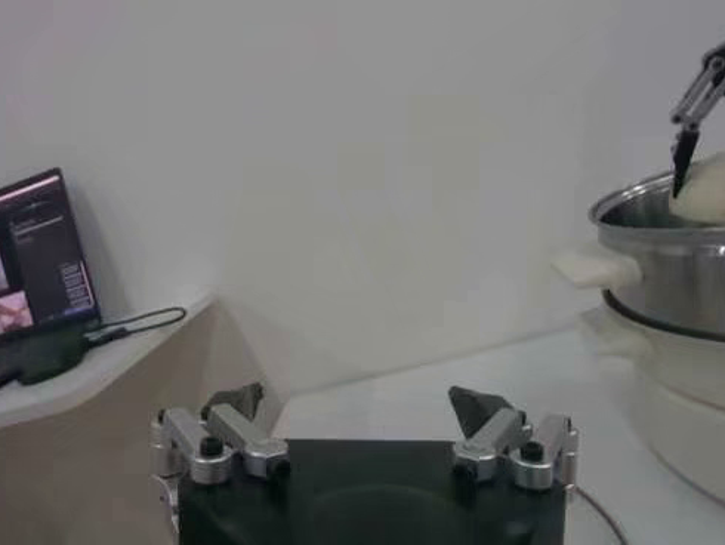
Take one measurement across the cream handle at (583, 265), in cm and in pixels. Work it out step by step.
True span ≈ 6.5 cm
Opposite edges: (554, 265), (638, 265)
Span in the image = 638 - 554 = 84 px
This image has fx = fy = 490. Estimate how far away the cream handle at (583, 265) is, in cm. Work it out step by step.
Depth = focal length * true span / span in the image = 490 * 6.5 / 84 = 37.9 cm
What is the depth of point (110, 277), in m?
0.808
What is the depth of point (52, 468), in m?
0.909
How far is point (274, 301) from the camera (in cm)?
78.3
